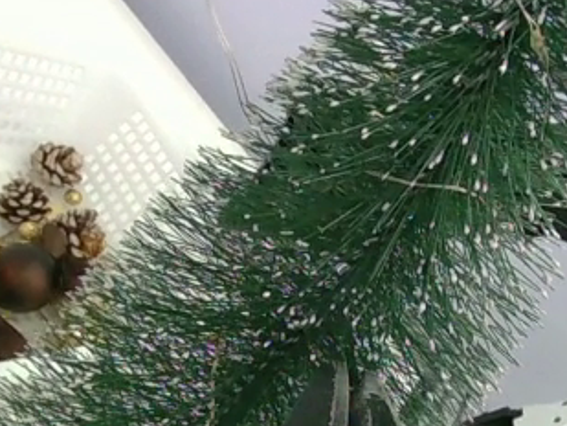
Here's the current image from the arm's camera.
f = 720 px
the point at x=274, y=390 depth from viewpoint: 6 inches
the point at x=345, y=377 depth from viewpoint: 5 inches
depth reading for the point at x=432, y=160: 6 inches
